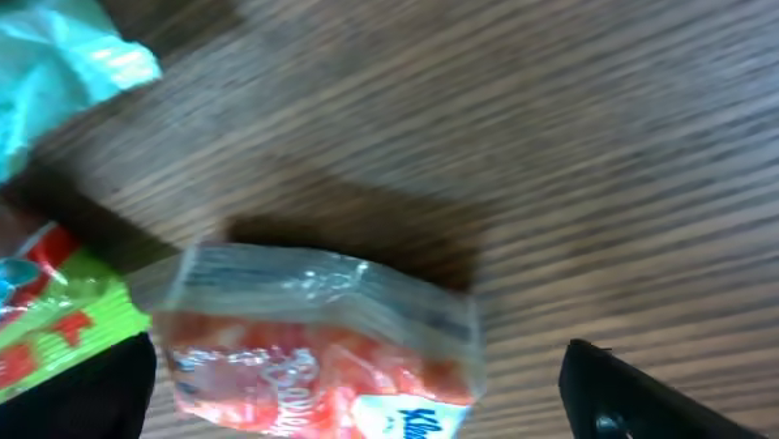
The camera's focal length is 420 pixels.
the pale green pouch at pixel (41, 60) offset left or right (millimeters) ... left 48
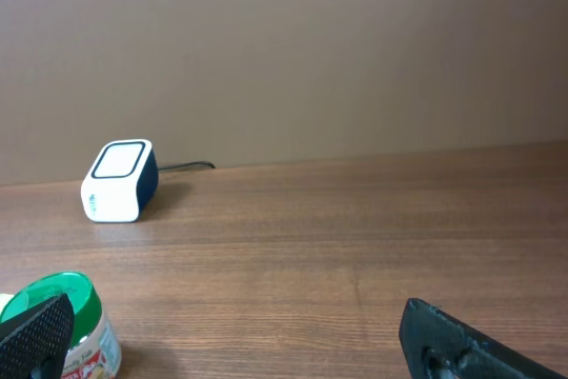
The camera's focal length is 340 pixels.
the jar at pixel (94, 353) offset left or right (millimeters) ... left 102
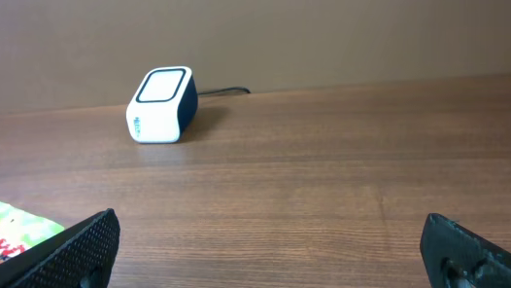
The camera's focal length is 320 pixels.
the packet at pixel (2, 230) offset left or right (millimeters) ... left 282
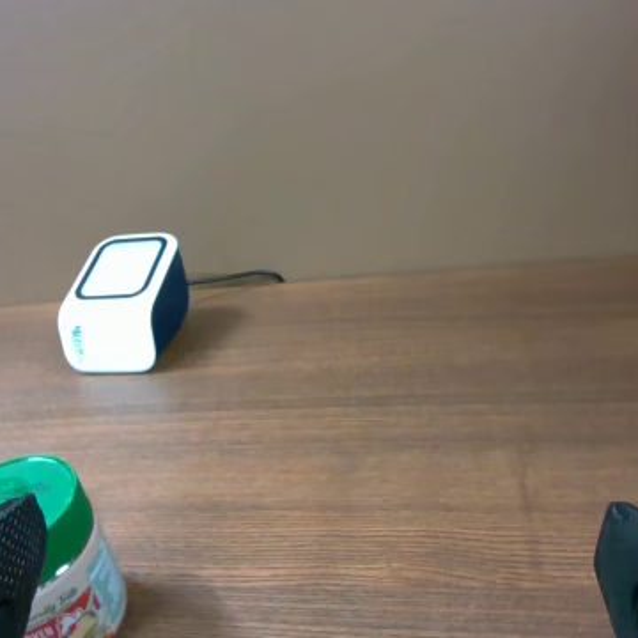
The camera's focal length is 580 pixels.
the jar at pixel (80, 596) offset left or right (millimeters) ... left 102
